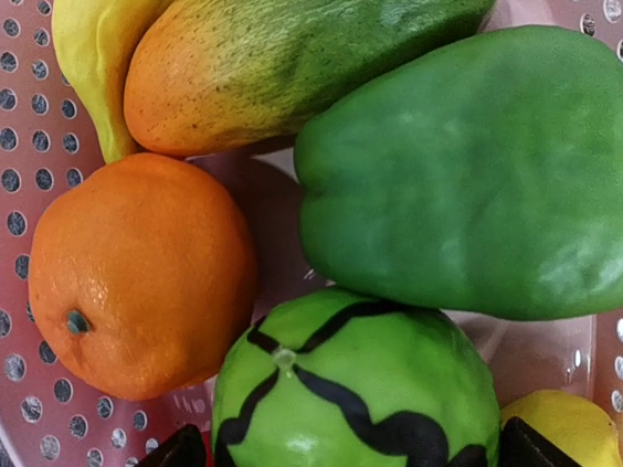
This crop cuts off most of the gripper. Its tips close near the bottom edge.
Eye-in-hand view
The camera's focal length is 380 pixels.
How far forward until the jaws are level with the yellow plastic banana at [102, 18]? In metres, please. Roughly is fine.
Looks like 0.03 metres.
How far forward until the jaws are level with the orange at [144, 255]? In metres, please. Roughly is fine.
Looks like 0.01 metres.
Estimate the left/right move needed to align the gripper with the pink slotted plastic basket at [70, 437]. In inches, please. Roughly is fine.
Probably 4 inches to the left.
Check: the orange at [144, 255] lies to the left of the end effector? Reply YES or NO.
YES.
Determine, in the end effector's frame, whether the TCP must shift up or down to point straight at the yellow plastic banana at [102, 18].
Move the gripper up.
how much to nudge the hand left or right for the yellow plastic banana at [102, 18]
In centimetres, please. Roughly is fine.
Should be 7 centimetres to the left.
